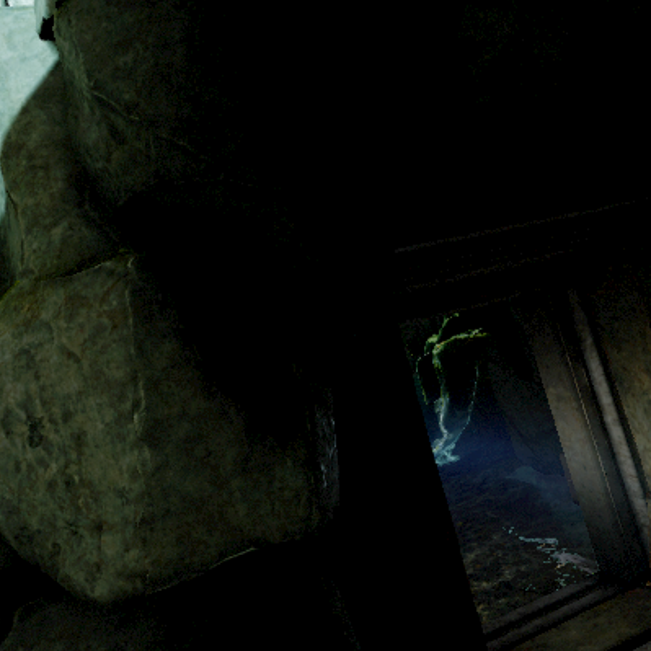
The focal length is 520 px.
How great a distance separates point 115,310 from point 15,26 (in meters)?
1.85

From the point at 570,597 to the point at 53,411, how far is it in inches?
215

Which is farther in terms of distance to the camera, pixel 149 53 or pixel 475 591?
pixel 475 591

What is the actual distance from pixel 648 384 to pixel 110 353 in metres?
4.12

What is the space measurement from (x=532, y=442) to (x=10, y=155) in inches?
366

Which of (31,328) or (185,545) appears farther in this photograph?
(31,328)

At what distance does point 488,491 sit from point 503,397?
6.01 feet

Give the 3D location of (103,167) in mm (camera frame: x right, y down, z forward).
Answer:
(-1074, -786, 2632)

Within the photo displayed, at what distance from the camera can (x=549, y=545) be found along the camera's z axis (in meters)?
6.88

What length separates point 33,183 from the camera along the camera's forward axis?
2.81 meters

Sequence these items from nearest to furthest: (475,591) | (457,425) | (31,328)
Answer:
1. (31,328)
2. (475,591)
3. (457,425)

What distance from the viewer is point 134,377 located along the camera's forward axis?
2459 mm

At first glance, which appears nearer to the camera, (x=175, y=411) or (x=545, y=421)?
(x=175, y=411)

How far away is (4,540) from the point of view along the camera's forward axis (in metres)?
2.69

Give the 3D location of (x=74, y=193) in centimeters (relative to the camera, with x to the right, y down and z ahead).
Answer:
(-127, -68, 276)

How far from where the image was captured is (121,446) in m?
2.46

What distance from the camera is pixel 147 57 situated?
242cm

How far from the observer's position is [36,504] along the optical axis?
8.43 feet

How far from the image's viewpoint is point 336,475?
330 cm

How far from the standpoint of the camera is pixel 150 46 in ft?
7.95

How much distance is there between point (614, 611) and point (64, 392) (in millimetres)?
5260

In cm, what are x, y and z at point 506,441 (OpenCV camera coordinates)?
(465, 291, 1307)

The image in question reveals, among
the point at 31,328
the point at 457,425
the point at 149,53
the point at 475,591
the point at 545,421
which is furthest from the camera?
the point at 457,425
